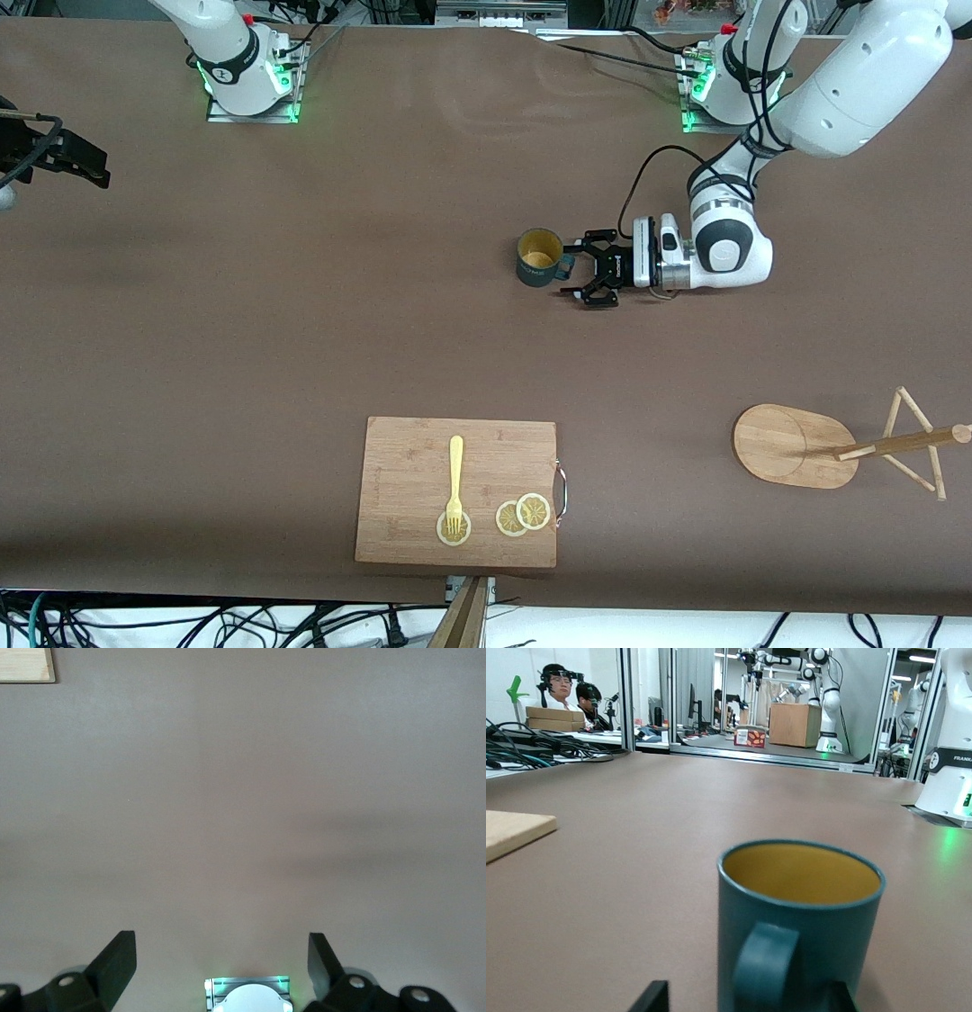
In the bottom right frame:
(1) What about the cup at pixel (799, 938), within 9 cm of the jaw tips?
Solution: yes
